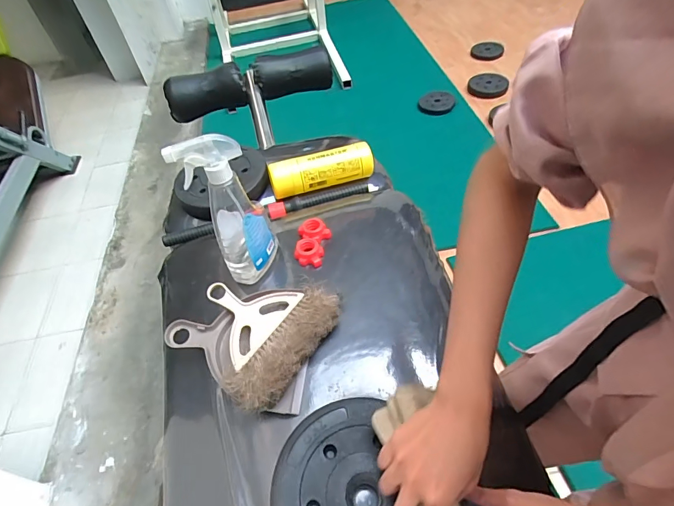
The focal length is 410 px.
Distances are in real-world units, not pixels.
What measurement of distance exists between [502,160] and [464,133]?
5.696ft

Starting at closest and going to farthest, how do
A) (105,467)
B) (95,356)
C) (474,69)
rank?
(105,467) < (95,356) < (474,69)

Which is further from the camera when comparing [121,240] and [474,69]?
[474,69]

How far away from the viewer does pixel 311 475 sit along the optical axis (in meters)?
0.423

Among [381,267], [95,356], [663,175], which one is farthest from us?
[95,356]

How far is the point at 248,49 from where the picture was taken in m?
2.537

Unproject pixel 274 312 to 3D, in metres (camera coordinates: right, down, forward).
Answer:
(-0.084, 0.079, 0.542)

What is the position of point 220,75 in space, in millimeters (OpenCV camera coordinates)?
(-338, -516, 1167)

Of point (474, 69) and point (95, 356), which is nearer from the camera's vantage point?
point (95, 356)

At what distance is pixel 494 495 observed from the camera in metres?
0.395

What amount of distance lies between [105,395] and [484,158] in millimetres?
1211

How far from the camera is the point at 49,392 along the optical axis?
147.2 centimetres

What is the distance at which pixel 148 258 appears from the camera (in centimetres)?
151.5

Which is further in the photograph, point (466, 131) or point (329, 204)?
point (466, 131)

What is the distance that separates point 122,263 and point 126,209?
0.313m

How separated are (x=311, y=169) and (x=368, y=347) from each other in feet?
1.163

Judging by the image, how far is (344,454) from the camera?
0.432 m

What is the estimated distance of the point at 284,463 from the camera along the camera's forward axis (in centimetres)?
43.0

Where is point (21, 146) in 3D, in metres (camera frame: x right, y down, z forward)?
(-1.550, -0.527, 1.914)

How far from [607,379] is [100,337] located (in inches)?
53.31

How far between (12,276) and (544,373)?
223.4cm

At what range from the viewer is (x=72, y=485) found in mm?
1005

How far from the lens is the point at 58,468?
3.393ft
